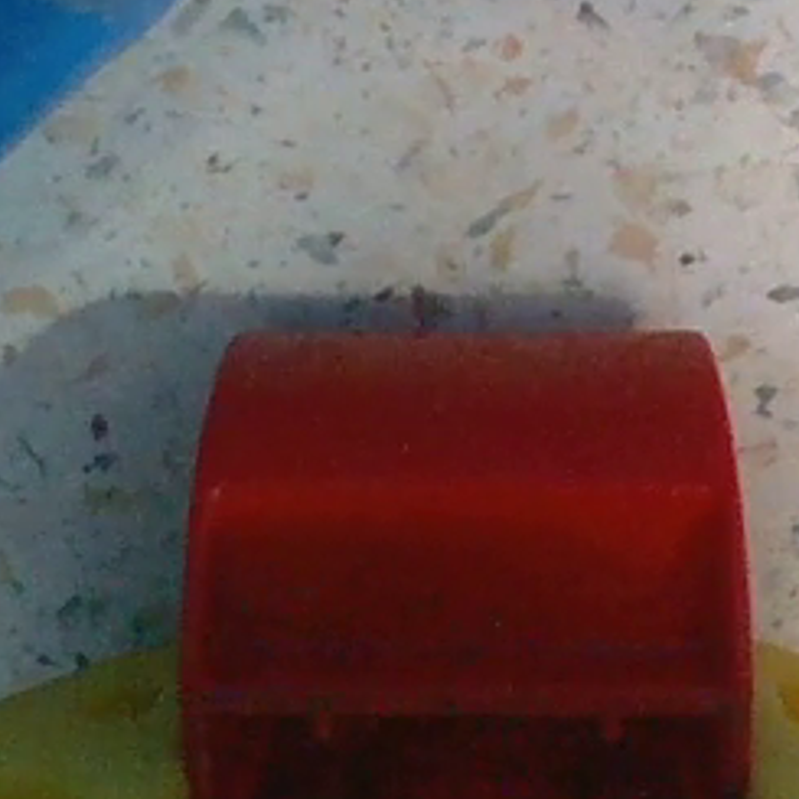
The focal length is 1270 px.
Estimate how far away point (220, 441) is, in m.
0.07
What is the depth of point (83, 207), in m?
0.09
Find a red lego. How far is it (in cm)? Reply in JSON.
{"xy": [467, 653], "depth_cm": 7.2}
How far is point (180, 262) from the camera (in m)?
0.09
